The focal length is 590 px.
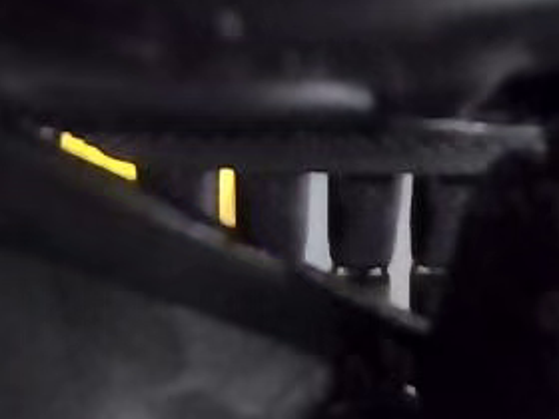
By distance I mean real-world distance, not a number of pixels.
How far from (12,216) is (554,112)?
2.52 inches

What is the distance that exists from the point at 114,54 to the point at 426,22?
2.7 centimetres

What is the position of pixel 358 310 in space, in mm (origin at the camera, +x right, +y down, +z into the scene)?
(10, 13, 76)

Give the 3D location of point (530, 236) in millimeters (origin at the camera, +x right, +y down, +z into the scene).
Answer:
(22, 2, 52)

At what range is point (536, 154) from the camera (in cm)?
5.6

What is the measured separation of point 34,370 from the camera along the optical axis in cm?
8.4

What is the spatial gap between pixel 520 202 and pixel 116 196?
49 millimetres

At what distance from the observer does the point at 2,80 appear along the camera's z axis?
0.059 metres

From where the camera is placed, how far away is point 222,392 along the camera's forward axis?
0.273 feet

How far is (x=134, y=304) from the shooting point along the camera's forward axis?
0.081 m

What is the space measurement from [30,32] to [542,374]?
0.053 metres

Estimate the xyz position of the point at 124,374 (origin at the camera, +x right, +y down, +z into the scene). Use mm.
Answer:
(-22, 23, 84)

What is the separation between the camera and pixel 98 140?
0.068 metres

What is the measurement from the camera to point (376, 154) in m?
0.066

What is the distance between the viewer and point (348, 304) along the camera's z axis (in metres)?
0.077

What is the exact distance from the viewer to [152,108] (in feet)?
0.194
